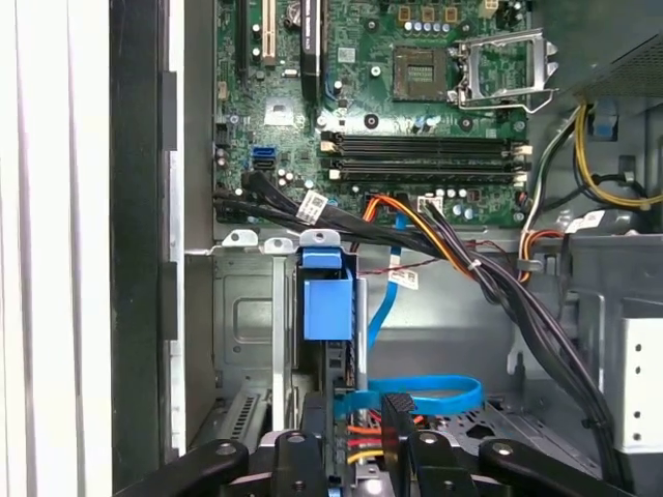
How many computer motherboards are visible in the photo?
There is one motherboard visible.
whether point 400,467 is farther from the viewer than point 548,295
nope
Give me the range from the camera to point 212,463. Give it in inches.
3.9 inches
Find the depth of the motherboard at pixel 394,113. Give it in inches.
12.7 inches
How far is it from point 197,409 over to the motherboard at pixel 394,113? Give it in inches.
10.1 inches
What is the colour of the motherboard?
The motherboard is green.
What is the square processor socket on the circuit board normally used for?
It is normally used to hold a computer's processor and connect it to the motherboard.
